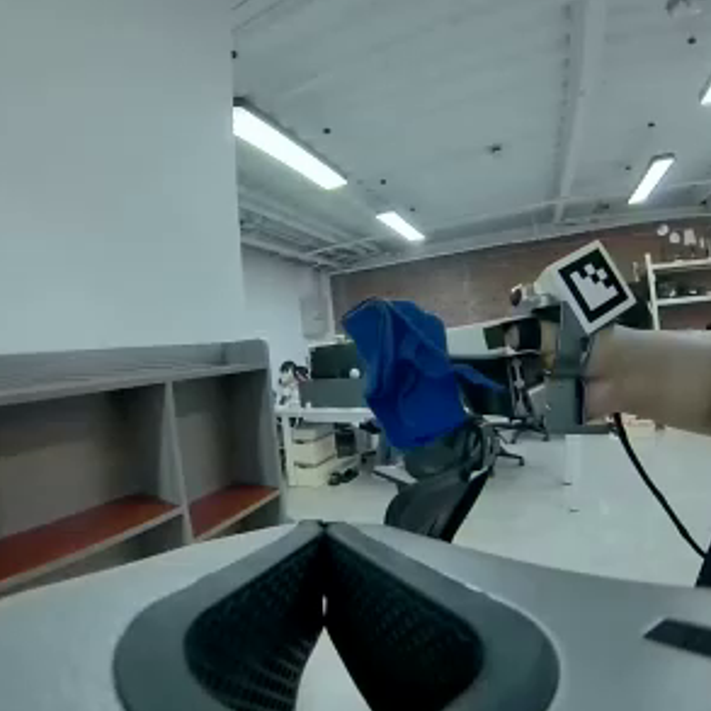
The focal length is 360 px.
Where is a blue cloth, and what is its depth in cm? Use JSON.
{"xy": [401, 343], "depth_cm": 30.4}
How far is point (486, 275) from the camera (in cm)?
457.0
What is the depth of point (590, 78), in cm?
167.8
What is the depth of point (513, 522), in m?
2.120
